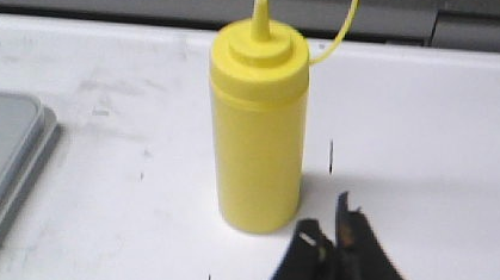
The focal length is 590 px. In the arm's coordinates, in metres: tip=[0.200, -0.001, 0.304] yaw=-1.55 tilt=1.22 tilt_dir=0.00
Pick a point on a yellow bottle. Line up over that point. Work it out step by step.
Yellow bottle: pixel (260, 56)
Where the gripper would land: below the image
Error right in the image: about -0.035 m
Error up in the image: about 0.203 m
Image right, in the arm's axes = (cos(yaw), sin(yaw)) = (cos(-1.55), sin(-1.55)) = (0.021, -1.000)
Image up, in the arm's axes = (-sin(yaw), cos(yaw)) = (1.000, 0.021)
Move = error right * image right + error up * image up = -0.035 * (0.021, -1.000) + 0.203 * (1.000, 0.021) = (0.202, 0.039) m
New position = tip + move = (0.200, -0.001) + (0.202, 0.039) = (0.402, 0.038) m
Distance to move = sqrt(0.202^2 + 0.039^2) = 0.206 m
Lined up before the move (within 0.02 m)? 0.206 >= 0.02, so no
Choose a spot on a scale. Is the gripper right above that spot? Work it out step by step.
Scale: pixel (0, 136)
Where the gripper would land: below the image
Error right in the image: about -0.241 m
Error up in the image: about 0.258 m
Image right, in the arm's axes = (cos(yaw), sin(yaw)) = (cos(-1.55), sin(-1.55)) = (0.021, -1.000)
Image up, in the arm's axes = (-sin(yaw), cos(yaw)) = (1.000, 0.021)
Move = error right * image right + error up * image up = -0.241 * (0.021, -1.000) + 0.258 * (1.000, 0.021) = (0.253, 0.246) m
New position = tip + move = (0.200, -0.001) + (0.253, 0.246) = (0.453, 0.245) m
Distance to move = sqrt(0.253^2 + 0.246^2) = 0.353 m
Lined up (within 0.02 m)? 0.353 >= 0.02, so no
